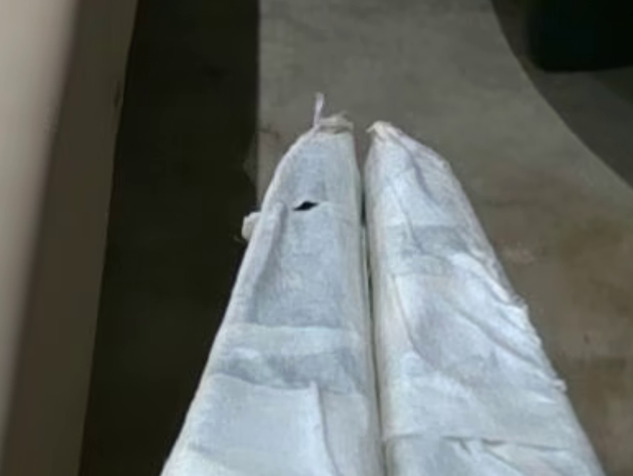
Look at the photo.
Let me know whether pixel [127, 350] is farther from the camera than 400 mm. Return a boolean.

True

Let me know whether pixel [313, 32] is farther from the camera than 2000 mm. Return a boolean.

False

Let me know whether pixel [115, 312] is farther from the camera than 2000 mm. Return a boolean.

False

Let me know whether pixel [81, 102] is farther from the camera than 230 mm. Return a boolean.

True

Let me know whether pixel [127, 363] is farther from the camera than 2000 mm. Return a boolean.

False

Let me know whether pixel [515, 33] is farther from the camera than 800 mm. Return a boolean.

True

